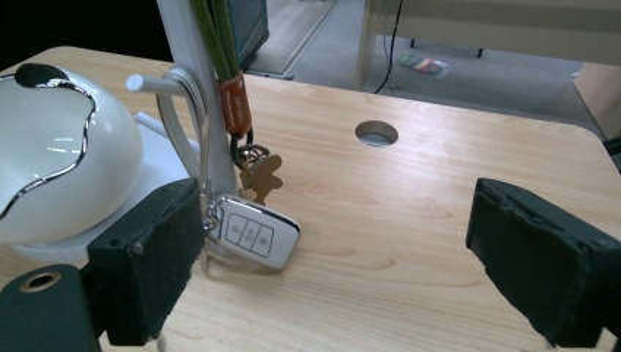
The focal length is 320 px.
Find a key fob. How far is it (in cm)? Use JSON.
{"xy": [252, 231], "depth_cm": 22.7}
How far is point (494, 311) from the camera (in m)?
0.225
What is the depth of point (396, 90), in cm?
161.4
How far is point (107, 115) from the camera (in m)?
0.226
